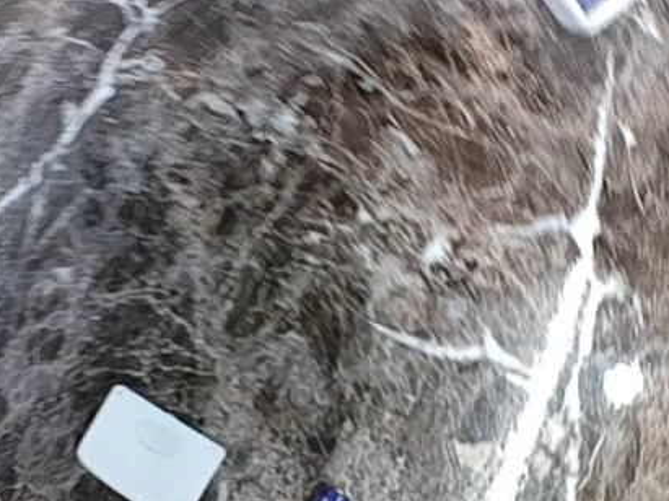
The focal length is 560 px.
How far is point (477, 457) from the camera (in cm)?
19.9
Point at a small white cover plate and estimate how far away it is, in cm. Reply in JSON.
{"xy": [135, 446], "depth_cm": 19.8}
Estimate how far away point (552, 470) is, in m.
0.197
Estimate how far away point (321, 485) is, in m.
0.199
